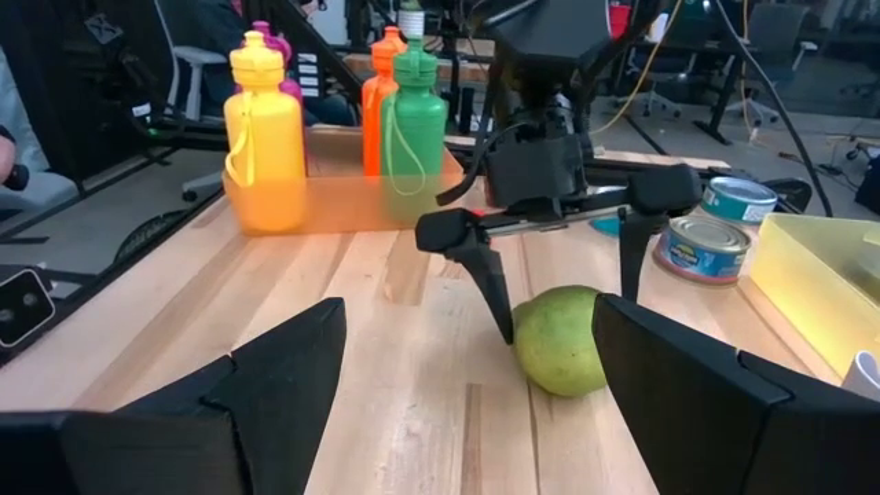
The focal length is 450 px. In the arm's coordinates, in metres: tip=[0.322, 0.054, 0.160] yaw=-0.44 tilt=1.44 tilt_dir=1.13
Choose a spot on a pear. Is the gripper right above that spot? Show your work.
Pear: pixel (563, 343)
Going straight down, the gripper lands: below the image
Offset right in the image ~ 0.071 m
Offset up in the image ~ 0.135 m
Image right, in the arm's axes = (cos(yaw), sin(yaw)) = (cos(-0.44), sin(-0.44)) = (0.905, -0.426)
Image up, in the arm's axes = (-sin(yaw), cos(yaw)) = (0.426, 0.905)
Move = offset right * image right + offset up * image up = 0.071 * (0.905, -0.426) + 0.135 * (0.426, 0.905) = (0.122, 0.092) m
New position = tip + move = (0.322, 0.054) + (0.122, 0.092) = (0.444, 0.146) m
Distance to move = sqrt(0.122**2 + 0.092**2) = 0.153 m
Lined up (within 0.02 m)? 0.153 >= 0.02, so no
